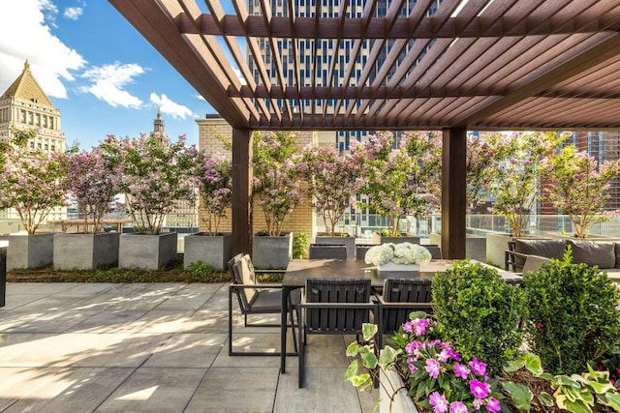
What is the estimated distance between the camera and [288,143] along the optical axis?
756cm

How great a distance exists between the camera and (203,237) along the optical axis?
684 centimetres

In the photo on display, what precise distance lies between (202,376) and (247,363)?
408mm

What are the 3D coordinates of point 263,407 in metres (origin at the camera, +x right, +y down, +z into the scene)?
(-0.33, 1.43, 2.42)

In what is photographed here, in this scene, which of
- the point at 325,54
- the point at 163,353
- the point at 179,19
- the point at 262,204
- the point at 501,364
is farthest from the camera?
the point at 325,54

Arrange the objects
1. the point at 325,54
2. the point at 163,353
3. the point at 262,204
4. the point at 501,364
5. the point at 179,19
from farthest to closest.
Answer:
the point at 325,54
the point at 262,204
the point at 163,353
the point at 179,19
the point at 501,364

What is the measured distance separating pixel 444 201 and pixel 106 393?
5825mm

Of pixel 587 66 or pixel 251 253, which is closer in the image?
pixel 587 66

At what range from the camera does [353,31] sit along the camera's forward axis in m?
2.91

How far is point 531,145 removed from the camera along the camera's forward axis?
746 cm

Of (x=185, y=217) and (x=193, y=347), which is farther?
(x=185, y=217)

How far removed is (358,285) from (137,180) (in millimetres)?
5873

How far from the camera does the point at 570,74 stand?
3648mm

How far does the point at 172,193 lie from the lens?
23.2ft

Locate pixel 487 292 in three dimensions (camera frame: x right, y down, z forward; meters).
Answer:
(0.81, 0.39, 1.56)

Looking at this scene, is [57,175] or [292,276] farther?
[57,175]

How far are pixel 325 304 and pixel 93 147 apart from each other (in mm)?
6667

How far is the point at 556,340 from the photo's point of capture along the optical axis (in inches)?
63.5

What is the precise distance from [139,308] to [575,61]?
590 centimetres

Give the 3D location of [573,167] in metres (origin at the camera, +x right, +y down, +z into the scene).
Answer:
(5.73, -0.84, 7.43)

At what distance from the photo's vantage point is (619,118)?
5836 millimetres

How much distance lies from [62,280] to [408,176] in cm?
710

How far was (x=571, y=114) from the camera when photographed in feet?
18.4
